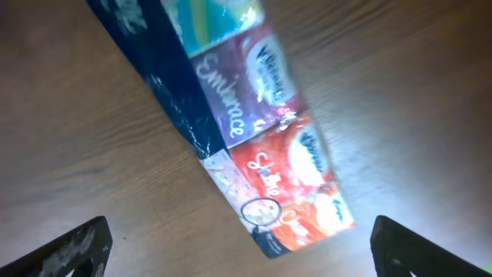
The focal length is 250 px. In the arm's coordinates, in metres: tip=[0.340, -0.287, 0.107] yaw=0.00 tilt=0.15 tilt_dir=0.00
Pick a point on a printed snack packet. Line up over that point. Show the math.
Printed snack packet: pixel (226, 93)
Spot straight below the gripper: (229, 158)
Gap right in the picture ≈ -0.001 m
Gap up in the picture ≈ 0.039 m
Picture right, in the arm's axes = (cos(yaw), sin(yaw)) = (cos(0.00), sin(0.00)) = (1.000, 0.000)
Picture up, in the arm's axes = (-sin(yaw), cos(yaw)) = (0.000, 1.000)
Move = gap right × picture right + gap up × picture up = -0.001 × (1.000, 0.000) + 0.039 × (0.000, 1.000) = (-0.001, 0.039) m
Goal = tip + move = (0.340, -0.287) + (-0.001, 0.039) = (0.339, -0.248) m
Distance to move = √((-0.001)² + 0.039²) = 0.039 m
Lined up to begin with (within 0.02 m)? 0.039 ≥ 0.02, so no
